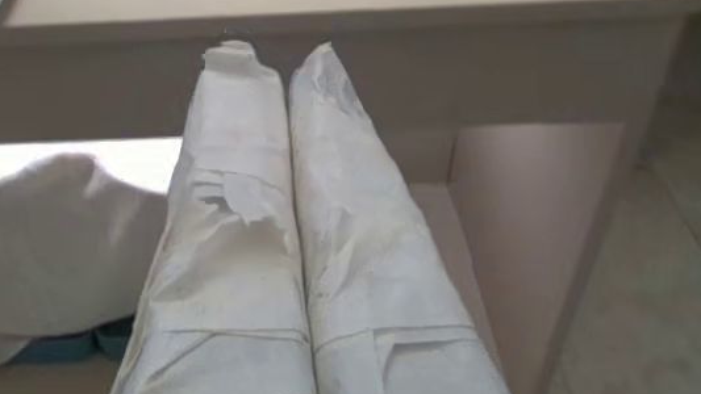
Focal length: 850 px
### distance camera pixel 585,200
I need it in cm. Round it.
71 cm

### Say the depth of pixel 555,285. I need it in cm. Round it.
78 cm

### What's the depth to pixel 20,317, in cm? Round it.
83 cm

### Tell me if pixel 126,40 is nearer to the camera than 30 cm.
no

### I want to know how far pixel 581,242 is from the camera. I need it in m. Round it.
0.72 m

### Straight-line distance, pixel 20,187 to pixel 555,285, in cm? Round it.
49 cm

